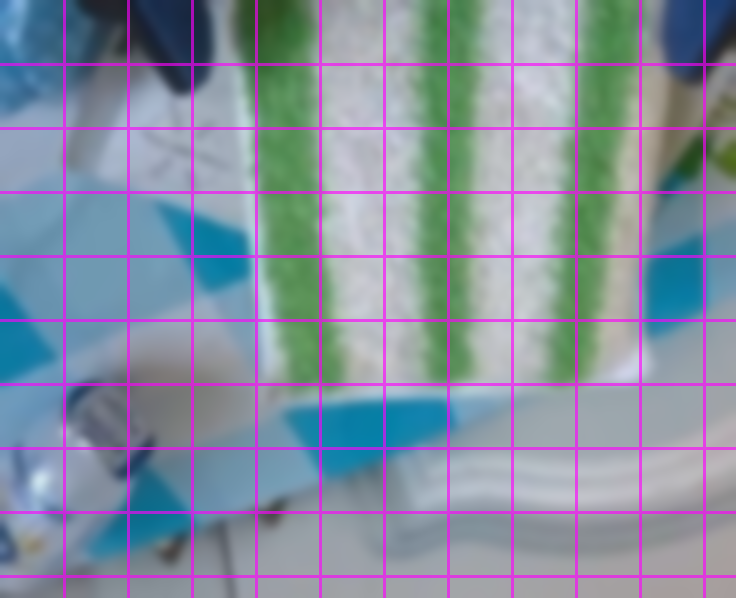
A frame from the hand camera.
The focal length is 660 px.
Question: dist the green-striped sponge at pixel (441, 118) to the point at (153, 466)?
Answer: 17.8 centimeters

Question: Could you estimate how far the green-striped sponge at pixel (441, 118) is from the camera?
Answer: 11.9 centimeters

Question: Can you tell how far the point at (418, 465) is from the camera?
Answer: 25.8 centimeters

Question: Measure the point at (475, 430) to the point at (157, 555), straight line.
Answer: 15.5 centimeters

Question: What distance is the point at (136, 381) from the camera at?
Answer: 21.0 centimeters

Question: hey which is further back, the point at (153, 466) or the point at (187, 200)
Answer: the point at (153, 466)

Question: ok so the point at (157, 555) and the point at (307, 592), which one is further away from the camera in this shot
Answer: the point at (157, 555)

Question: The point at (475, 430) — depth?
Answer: 25.7 centimeters

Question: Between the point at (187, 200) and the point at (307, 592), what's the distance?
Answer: 15.9 centimeters

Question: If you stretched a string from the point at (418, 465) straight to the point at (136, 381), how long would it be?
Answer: 11.6 centimeters

